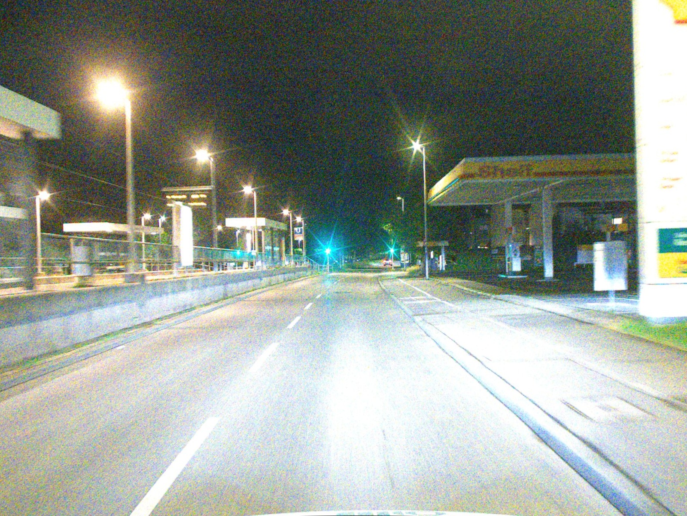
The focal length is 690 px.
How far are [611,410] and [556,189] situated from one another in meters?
32.4

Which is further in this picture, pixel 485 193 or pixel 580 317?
pixel 485 193

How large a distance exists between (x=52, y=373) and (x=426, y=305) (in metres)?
13.5

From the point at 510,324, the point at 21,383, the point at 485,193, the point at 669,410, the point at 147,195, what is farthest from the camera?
the point at 147,195

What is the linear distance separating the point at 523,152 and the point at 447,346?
22.0 meters

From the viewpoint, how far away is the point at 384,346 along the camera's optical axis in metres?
12.3

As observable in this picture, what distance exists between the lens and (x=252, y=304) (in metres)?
25.6

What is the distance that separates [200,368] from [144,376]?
84 cm

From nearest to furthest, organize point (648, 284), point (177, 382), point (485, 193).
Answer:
1. point (177, 382)
2. point (648, 284)
3. point (485, 193)

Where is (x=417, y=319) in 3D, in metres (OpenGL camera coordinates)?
(1.77, -1.41, -16.60)

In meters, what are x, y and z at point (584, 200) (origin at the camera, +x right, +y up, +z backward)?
(17.20, 3.94, -49.23)

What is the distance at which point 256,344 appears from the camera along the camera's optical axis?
12903mm

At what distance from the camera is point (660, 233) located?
11187 mm

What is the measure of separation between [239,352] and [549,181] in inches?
928

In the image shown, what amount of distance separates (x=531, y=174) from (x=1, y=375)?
26.6m

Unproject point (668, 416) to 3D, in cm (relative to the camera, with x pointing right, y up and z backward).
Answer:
(278, -129, -589)

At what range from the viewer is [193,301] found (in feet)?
69.5

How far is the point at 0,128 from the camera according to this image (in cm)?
1048

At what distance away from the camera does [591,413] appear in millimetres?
6058

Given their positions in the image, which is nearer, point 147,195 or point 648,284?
point 648,284

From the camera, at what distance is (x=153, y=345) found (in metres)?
13.2

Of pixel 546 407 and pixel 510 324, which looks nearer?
pixel 546 407

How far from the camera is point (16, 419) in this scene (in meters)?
7.01
